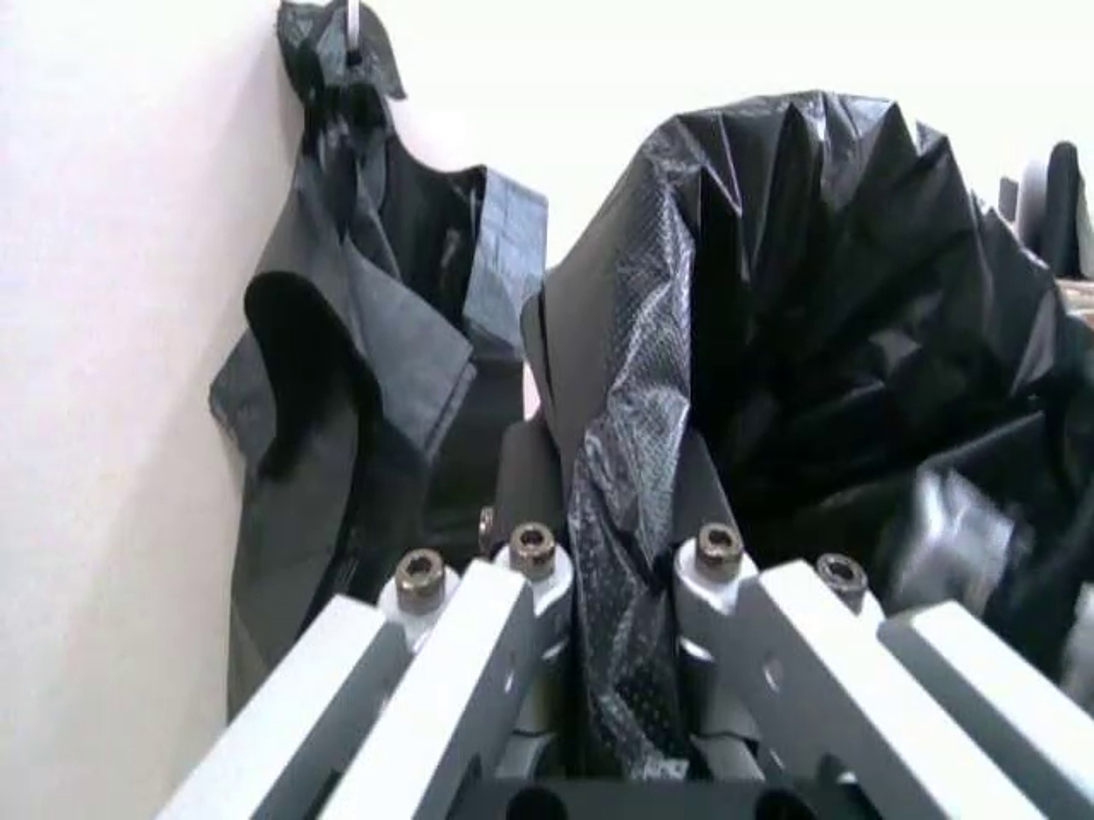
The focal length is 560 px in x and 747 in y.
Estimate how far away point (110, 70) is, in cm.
31.8
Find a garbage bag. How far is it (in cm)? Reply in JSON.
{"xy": [366, 392], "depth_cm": 31.8}
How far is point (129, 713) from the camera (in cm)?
33.9
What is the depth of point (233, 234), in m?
0.36
